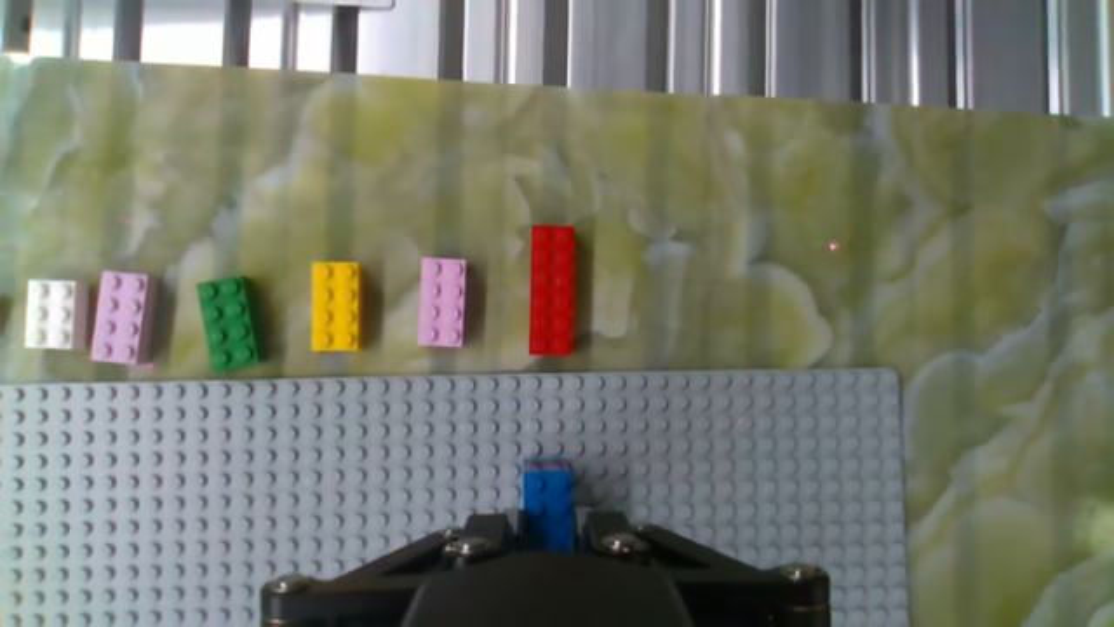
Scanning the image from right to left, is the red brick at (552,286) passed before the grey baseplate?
Yes
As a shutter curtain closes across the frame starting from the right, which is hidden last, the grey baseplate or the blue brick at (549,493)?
The grey baseplate
